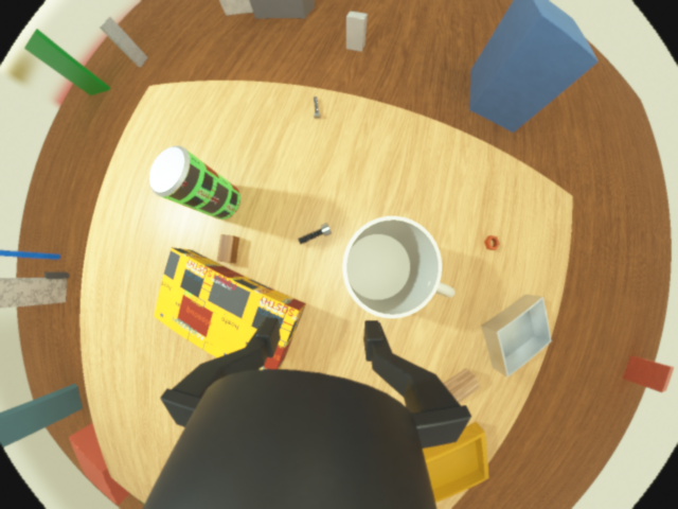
[request] Camera distance of the box at pixel (221, 305)?
[reply] 253 millimetres
[request] Camera distance of the block at pixel (228, 248)?
[reply] 288 millimetres
[request] Camera distance of the mug at pixel (393, 267)?
[reply] 298 millimetres
[request] Camera distance of the can at pixel (193, 183)?
[reply] 196 millimetres
[request] Camera distance of the bolt at pixel (316, 233)?
[reply] 296 millimetres
[request] Camera distance of the nut at pixel (494, 241)?
[reply] 297 millimetres
